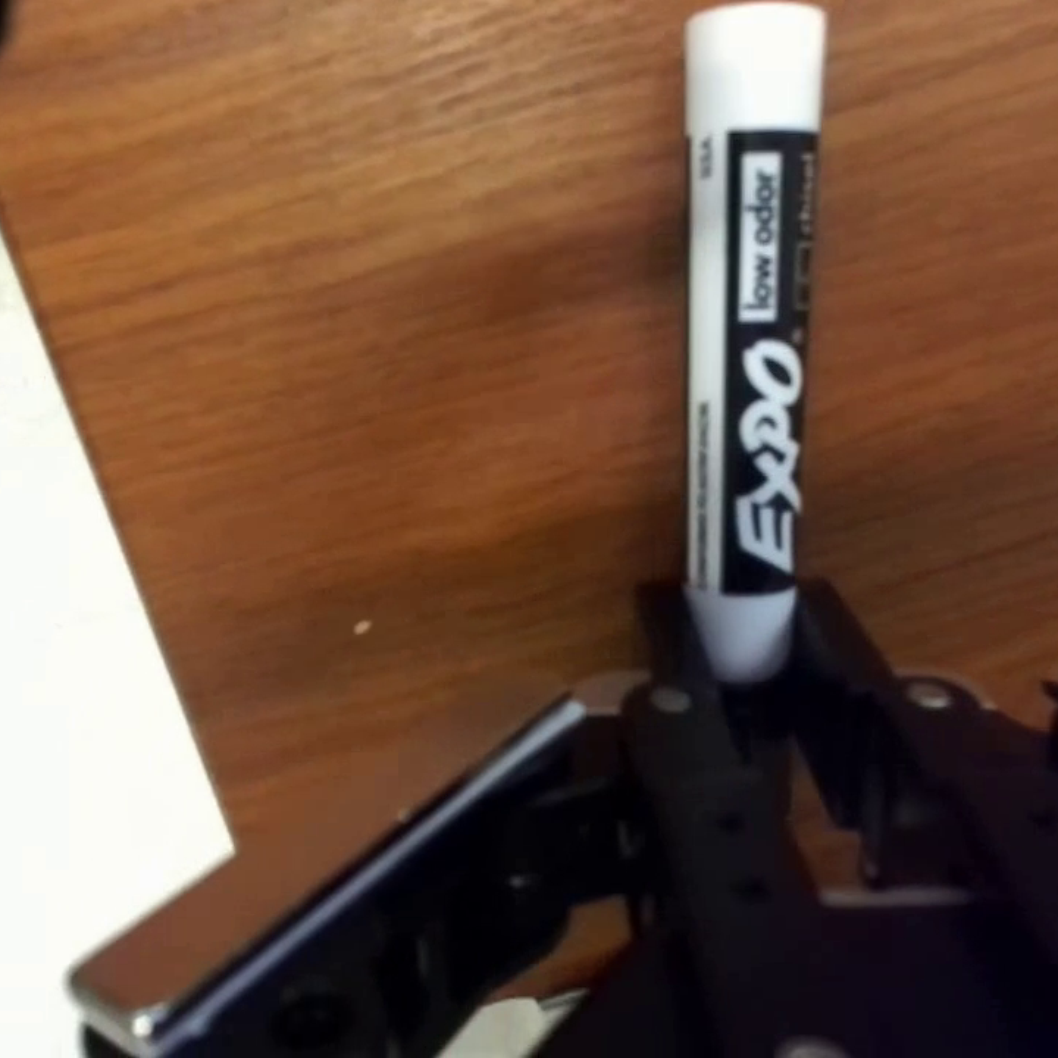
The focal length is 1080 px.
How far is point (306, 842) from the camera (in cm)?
10.1
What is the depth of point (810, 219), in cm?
14.5
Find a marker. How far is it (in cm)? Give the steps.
Location: (748, 409)
Edges: (688, 343), (808, 343)
Apparent size = 808 - 688 = 120 px
Real size ≈ 1.6 cm
Depth = focal length × real size / apparent size = 1080 × 1.6 / 120 = 14.4 cm
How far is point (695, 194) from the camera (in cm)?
14.7
